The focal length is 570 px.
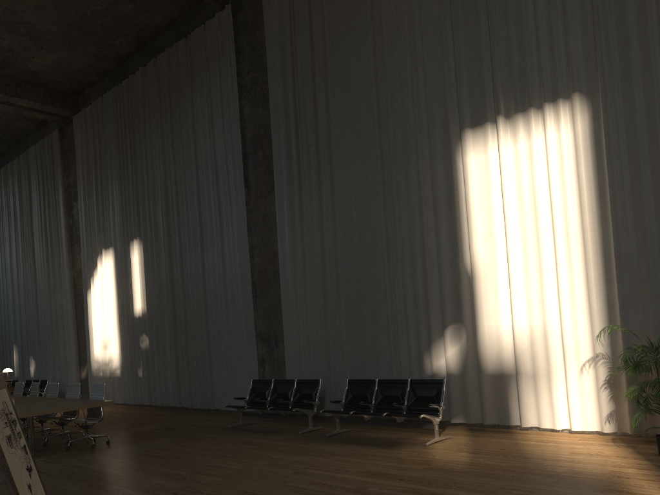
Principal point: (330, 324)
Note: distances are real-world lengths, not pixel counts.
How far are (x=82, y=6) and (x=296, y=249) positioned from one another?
25.6ft

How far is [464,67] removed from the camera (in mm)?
8353

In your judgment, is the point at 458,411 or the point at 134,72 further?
the point at 134,72

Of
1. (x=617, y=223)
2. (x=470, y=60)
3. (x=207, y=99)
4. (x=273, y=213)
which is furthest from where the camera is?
(x=207, y=99)

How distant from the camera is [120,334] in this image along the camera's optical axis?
15.6 metres

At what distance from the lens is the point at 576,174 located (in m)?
7.37

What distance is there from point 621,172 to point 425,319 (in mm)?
3389

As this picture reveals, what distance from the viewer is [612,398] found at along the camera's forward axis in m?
7.17

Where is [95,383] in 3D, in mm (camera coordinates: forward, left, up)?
(9672, 4000, -1020)

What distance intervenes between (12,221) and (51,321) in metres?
4.88

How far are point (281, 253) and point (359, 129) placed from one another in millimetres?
2821

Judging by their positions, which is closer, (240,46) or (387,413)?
(387,413)

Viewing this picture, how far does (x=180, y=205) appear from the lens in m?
13.4

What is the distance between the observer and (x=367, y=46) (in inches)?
376

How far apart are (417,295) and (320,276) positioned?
6.97ft

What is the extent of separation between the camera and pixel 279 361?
1152cm

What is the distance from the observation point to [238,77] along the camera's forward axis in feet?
39.7

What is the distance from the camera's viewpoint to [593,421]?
7.32 meters

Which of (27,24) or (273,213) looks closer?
(273,213)

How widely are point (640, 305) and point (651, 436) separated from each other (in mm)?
1635

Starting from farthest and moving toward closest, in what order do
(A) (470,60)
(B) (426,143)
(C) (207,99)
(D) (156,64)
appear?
(D) (156,64), (C) (207,99), (B) (426,143), (A) (470,60)

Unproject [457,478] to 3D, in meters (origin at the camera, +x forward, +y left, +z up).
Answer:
(5.77, -1.30, -1.57)

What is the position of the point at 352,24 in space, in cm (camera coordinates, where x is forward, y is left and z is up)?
(977, -38, 517)
